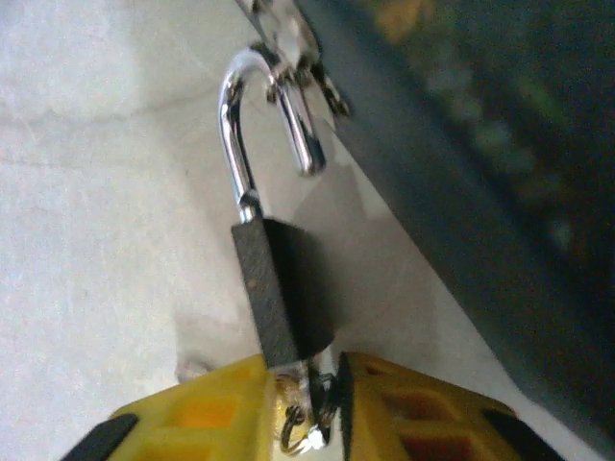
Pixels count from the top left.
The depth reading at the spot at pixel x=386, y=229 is 98mm.
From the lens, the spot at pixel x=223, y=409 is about 72mm away.
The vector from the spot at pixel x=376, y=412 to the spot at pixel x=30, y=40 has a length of 159mm.
